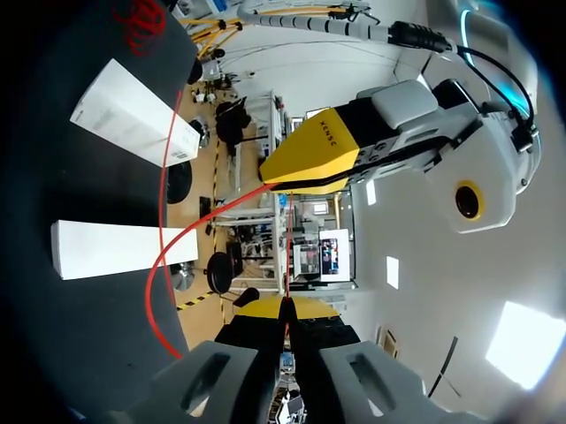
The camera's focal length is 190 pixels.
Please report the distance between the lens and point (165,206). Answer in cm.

38.3

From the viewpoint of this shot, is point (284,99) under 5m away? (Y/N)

Y.

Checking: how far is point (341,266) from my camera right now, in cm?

203.8

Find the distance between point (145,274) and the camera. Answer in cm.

29.2

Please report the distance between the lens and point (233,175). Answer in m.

2.515

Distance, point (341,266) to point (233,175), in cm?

187.5

